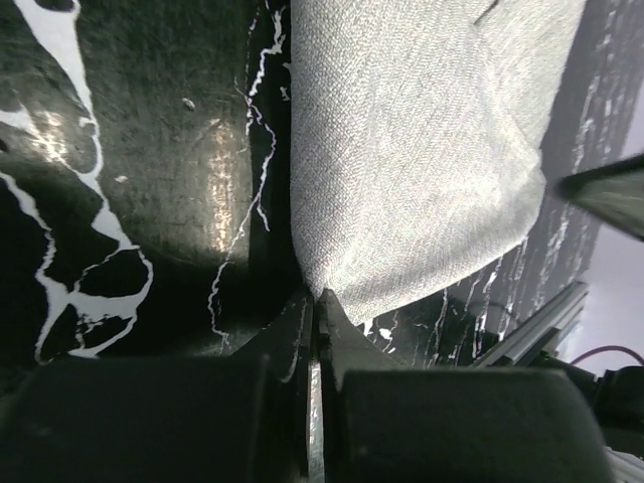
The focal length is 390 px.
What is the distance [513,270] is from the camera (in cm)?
34.6

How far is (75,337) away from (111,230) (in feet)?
0.09

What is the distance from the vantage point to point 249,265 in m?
0.13

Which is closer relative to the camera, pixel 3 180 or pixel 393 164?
pixel 3 180

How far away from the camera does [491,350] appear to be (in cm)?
36.3

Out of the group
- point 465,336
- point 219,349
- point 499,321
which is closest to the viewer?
point 219,349

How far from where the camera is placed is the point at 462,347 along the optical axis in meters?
0.30

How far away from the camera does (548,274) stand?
450 millimetres

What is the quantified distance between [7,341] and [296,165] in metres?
0.09

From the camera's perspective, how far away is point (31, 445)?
2.9 cm

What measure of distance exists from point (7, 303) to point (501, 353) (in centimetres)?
40.5

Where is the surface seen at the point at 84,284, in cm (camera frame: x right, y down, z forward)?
(-5.8, 1.0, 9.5)

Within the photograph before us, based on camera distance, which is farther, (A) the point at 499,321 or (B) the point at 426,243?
(A) the point at 499,321

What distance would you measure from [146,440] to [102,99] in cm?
8.3

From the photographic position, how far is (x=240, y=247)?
12.6 centimetres

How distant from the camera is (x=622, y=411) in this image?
388 millimetres

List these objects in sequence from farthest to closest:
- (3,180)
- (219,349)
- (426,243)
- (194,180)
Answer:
1. (426,243)
2. (219,349)
3. (194,180)
4. (3,180)

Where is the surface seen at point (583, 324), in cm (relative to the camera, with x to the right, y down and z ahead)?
(47.5, 14.5, 71.0)

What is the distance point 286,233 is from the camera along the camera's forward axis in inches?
5.49

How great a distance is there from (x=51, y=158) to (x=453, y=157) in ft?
0.53

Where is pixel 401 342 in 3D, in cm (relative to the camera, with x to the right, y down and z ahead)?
(4.5, 5.6, 22.7)

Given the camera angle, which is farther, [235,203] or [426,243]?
[426,243]

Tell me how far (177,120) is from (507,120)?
0.20m
